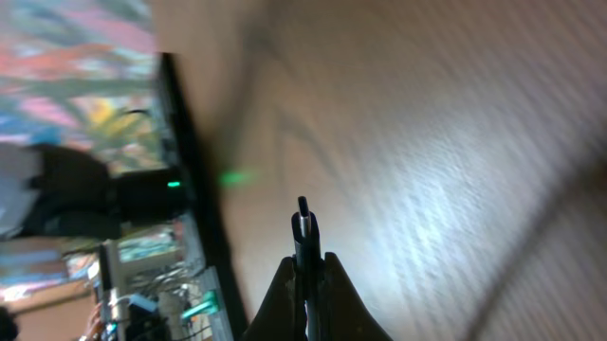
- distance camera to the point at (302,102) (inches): 8
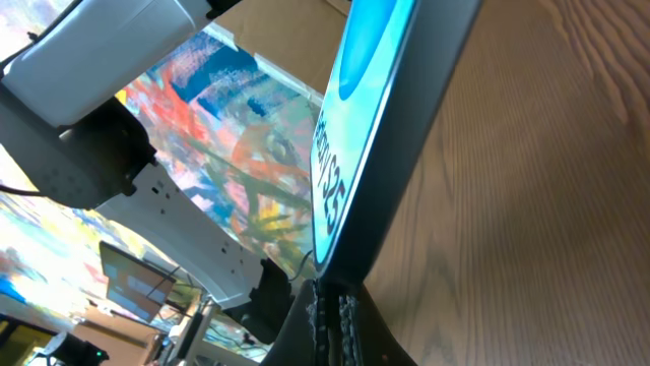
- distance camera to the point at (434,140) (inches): 21
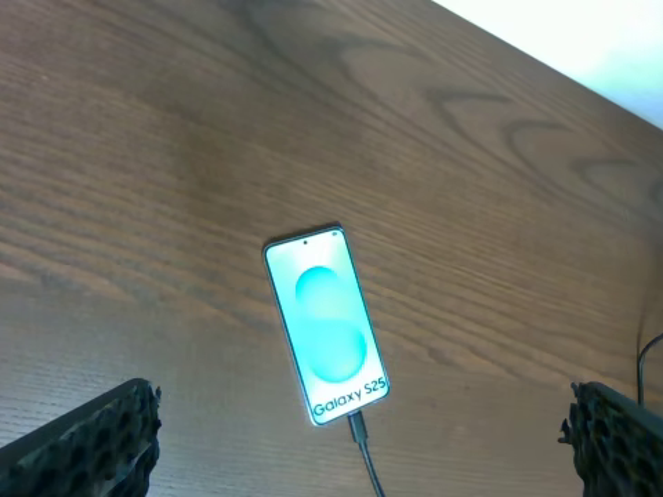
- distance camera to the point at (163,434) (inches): 13
